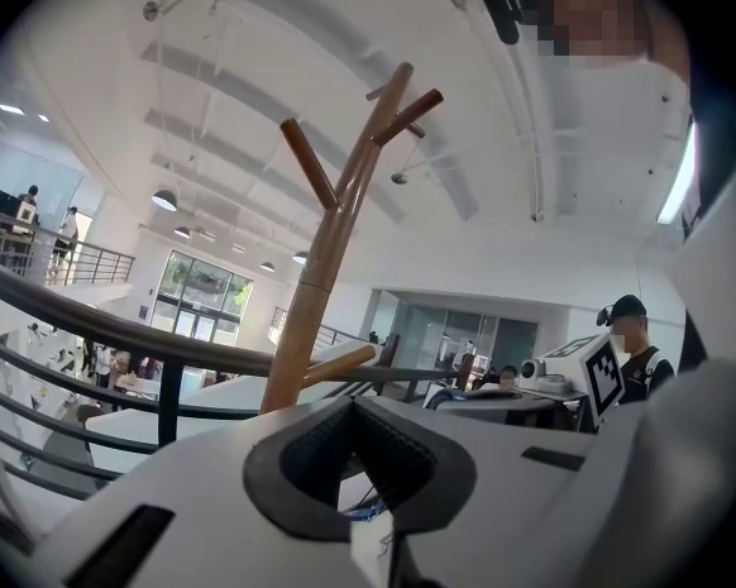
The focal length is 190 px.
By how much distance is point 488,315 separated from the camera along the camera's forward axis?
4183 mm

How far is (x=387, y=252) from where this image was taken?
429.6 cm

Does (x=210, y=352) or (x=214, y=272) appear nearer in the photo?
(x=210, y=352)

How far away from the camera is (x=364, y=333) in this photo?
175.10 inches

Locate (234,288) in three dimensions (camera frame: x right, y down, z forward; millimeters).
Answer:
(-4214, -200, 5250)

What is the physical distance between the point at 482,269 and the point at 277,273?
5.774m

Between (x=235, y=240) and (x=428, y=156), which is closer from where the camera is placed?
(x=428, y=156)

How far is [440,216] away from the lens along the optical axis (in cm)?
350.4

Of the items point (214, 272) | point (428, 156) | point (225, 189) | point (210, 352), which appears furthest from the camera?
point (214, 272)

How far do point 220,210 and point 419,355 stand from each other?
265.27 inches

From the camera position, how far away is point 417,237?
388.3cm

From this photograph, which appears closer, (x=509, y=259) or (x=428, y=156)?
(x=428, y=156)

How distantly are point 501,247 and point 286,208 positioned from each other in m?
4.617

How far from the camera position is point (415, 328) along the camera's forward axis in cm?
521.7

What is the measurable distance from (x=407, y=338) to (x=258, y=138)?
5.667m

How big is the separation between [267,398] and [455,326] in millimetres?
5128

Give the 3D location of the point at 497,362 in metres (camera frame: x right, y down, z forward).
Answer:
(2.929, 1.493, 3.723)

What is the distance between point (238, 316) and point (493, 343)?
23.583 feet

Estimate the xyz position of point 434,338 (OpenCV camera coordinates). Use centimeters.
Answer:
(177.6, 116.6, 489.0)

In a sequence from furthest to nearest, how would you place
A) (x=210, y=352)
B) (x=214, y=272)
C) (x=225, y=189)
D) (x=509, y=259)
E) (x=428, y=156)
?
(x=214, y=272) → (x=225, y=189) → (x=509, y=259) → (x=428, y=156) → (x=210, y=352)

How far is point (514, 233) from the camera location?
2.717 m

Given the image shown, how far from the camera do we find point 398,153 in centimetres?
246.8

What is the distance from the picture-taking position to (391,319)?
4953 millimetres
